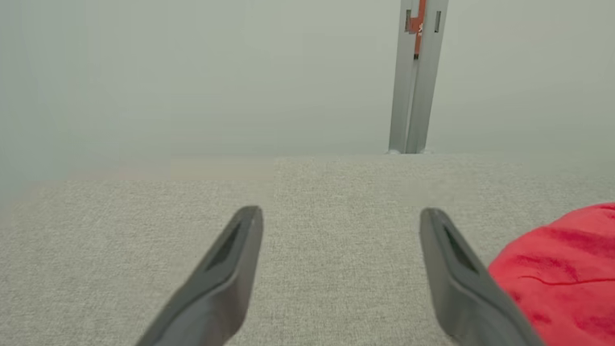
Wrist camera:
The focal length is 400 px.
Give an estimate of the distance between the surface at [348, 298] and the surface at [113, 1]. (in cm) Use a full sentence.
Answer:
Going straight from the surface at [348, 298] to the surface at [113, 1] covers 65.2 cm.
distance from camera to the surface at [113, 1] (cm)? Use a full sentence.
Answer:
Relative to the camera, the surface at [113, 1] sits at a depth of 67.4 cm.
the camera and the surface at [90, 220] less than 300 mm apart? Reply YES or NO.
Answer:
NO
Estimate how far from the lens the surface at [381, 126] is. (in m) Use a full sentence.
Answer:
The camera sees the surface at [381, 126] at a depth of 0.783 m.
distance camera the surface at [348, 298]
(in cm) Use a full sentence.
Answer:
The surface at [348, 298] is at a depth of 26.5 cm.
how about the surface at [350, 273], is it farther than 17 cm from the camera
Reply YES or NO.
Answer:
YES
